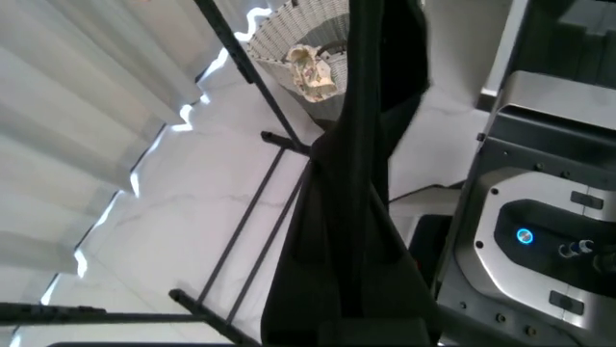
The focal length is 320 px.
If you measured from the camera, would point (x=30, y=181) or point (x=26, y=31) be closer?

Point (x=26, y=31)

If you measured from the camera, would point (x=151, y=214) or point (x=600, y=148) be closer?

Point (x=600, y=148)

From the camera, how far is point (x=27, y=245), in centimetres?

118.5 cm

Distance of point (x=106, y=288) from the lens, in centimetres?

126.3 cm

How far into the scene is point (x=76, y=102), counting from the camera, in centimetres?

117.2 cm

